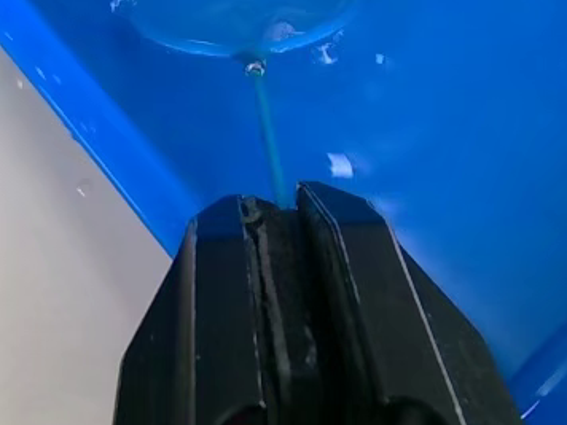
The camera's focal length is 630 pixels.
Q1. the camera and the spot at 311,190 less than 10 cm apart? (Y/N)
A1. Y.

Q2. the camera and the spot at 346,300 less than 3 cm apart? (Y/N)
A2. N.

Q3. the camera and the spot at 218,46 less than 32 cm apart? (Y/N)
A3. Y.

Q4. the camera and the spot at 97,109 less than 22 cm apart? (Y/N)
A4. Y.

